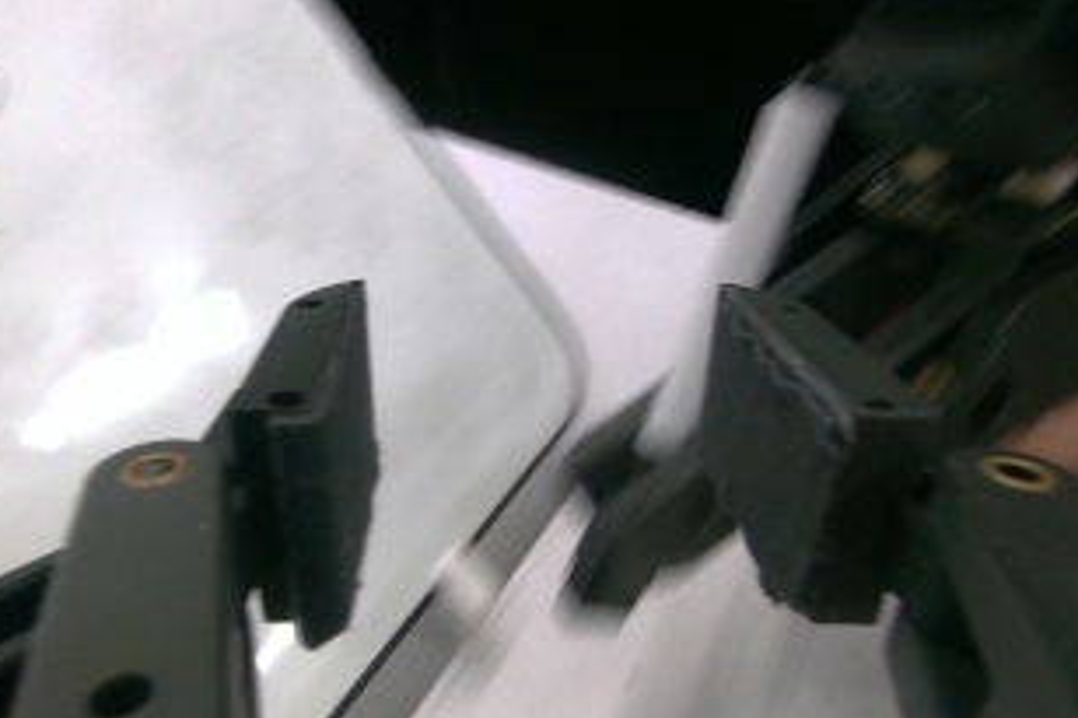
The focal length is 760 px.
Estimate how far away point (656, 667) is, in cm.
24.7
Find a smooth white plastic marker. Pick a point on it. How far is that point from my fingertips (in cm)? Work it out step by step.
Where the fingertips would meet: at (527, 384), depth: about 10.8 cm
Smooth white plastic marker: at (796, 124), depth: about 16.8 cm
Ahead = object depth - fingertip depth = 16.8 - 10.8 = 6.0 cm
Right of the fingertips: about 6.2 cm
Down from the fingertips: about -6.0 cm
Straight-line distance = sqrt(ahead^2 + right^2 + down^2) = sqrt(6.0^2 + 6.2^2 + (-6.0)^2) = 10.5 cm
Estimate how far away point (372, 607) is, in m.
0.211
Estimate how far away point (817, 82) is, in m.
0.166
